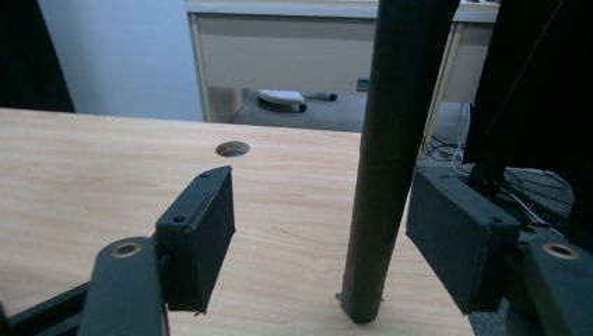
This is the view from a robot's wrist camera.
What is the direct line distance between point (479,290) and the dark grey rod at (388,153)? I need it in meters.

0.085 meters

what's the gap in depth from the dark grey rod at (388,153) to point (119,81)
I need it in meters.

1.482 meters

How far is point (119,81) away from point (378,165)? I need it in meters.

1.838 meters

Does point (479,290) appear deeper in the image than point (45,74)?

no

How much deeper does point (242,14) sit in the image than point (246,168)? I need it in meters.

0.966 meters

